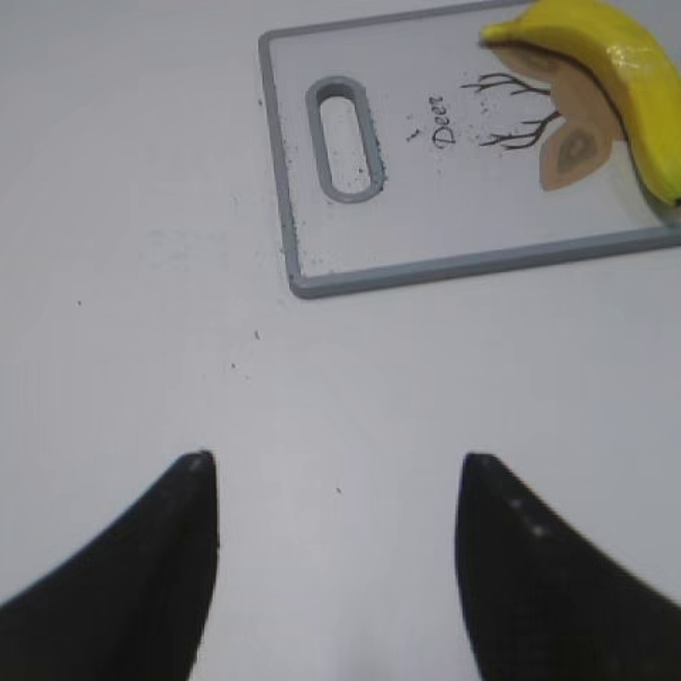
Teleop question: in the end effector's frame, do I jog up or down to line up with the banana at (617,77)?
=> You'd move up.
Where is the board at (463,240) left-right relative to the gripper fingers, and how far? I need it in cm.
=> From here, 7.7 cm right.
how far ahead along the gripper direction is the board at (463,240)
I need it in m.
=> Approximately 0.294 m.
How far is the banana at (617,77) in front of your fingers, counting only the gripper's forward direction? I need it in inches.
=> Looks like 13.6 in.
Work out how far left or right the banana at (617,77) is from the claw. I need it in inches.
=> About 6.8 in right.
